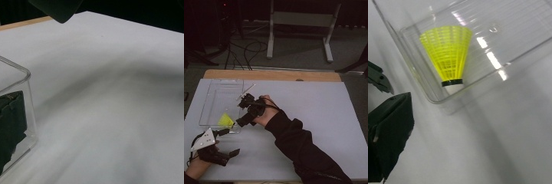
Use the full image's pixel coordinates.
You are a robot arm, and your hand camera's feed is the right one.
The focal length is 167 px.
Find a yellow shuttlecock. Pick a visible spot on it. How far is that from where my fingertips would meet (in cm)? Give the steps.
Where the fingertips would meet: pixel (480, 101), depth ≈ 11.2 cm
Yellow shuttlecock: pixel (447, 53), depth ≈ 19.1 cm
Forward = object depth - fingertip depth = 19.1 - 11.2 = 7.9 cm
Right of the fingertips ≈ -3.2 cm
Down from the fingertips ≈ -5.0 cm
Straight-line distance = √(forward² + right² + down²) = √(7.9² + (-3.2)² + (-5.0)²) = 9.9 cm
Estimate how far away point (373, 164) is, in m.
0.061
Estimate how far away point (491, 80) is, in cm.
22.9
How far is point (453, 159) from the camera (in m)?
0.203
